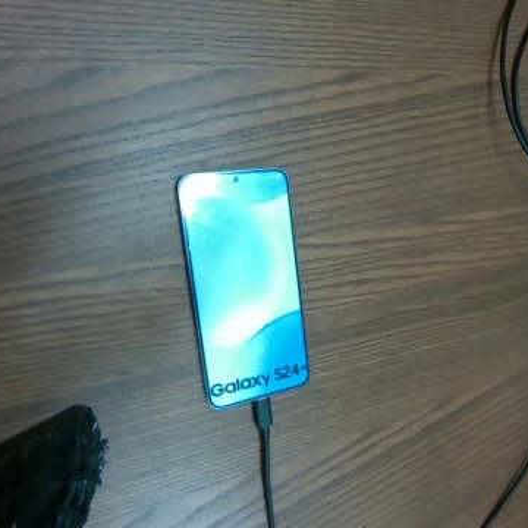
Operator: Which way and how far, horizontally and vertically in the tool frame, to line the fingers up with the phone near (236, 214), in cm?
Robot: 6.4 centimetres left, 3.8 centimetres down
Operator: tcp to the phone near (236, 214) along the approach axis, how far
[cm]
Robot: roughly 22.9 centimetres
